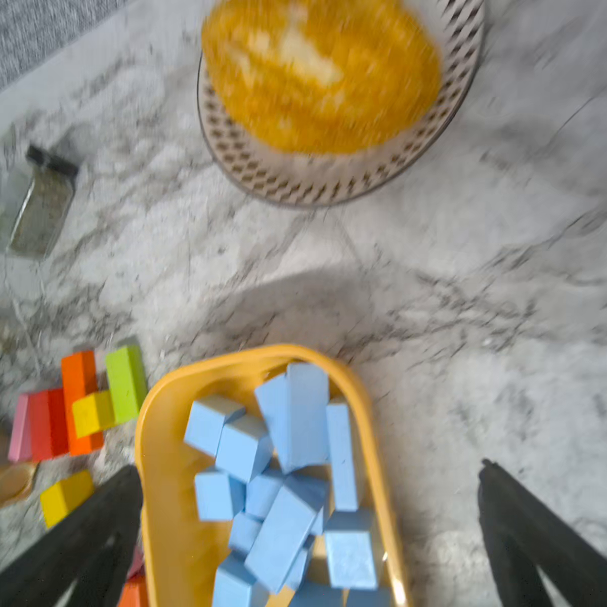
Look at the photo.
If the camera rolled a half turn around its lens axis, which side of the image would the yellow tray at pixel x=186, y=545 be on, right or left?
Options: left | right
right
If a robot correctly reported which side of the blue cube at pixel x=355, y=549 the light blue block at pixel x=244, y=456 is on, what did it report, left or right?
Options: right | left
left
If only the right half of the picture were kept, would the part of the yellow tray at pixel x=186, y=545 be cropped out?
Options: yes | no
yes
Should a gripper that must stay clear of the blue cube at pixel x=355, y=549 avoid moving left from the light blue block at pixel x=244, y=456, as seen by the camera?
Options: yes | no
no
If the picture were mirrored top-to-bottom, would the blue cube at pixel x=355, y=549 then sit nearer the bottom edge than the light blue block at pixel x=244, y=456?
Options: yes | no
no
